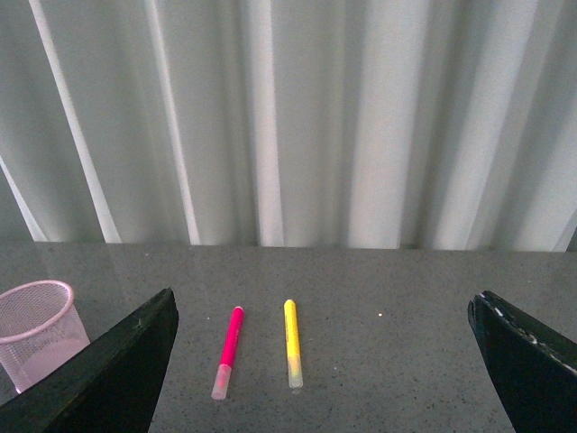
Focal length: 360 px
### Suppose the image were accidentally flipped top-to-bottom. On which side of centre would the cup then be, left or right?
Left.

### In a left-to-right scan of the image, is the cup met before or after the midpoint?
Before.

